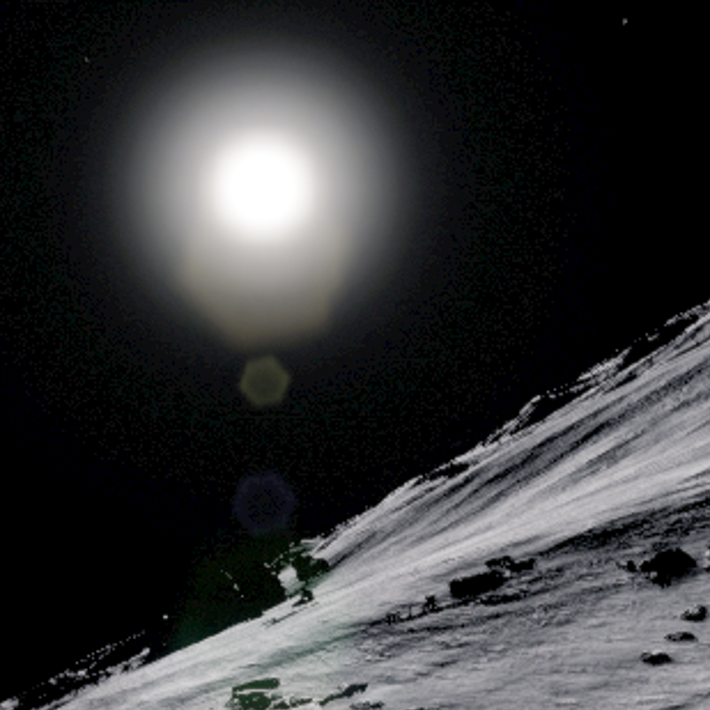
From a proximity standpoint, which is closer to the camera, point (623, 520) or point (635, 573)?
point (635, 573)

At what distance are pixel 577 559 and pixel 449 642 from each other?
25.7ft

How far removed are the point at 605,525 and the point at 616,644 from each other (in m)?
14.6

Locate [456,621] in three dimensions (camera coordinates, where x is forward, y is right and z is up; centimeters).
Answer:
(2231, 302, -833)

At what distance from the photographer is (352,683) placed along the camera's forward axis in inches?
696

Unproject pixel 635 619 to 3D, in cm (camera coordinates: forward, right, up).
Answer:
(1784, 657, -643)

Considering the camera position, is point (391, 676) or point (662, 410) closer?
point (391, 676)

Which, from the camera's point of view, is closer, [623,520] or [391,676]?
[391,676]

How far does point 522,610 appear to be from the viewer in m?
21.5

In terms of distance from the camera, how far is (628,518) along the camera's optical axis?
30.2 metres

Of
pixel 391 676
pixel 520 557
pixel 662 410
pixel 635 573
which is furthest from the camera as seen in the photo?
pixel 662 410

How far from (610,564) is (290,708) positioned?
1223 centimetres

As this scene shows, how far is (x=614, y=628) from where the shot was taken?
17.5 metres

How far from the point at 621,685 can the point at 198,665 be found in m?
21.6

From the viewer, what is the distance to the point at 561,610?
66.8 ft

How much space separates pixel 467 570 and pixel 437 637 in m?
9.11

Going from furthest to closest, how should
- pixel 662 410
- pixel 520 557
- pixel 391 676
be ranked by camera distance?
1. pixel 662 410
2. pixel 520 557
3. pixel 391 676

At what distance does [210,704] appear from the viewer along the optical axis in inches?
787

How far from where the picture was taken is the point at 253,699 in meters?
17.1

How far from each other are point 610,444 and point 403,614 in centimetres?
6015

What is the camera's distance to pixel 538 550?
2942 centimetres

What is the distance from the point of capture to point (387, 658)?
20162 millimetres

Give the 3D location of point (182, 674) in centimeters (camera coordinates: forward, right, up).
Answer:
(2930, -736, -1374)
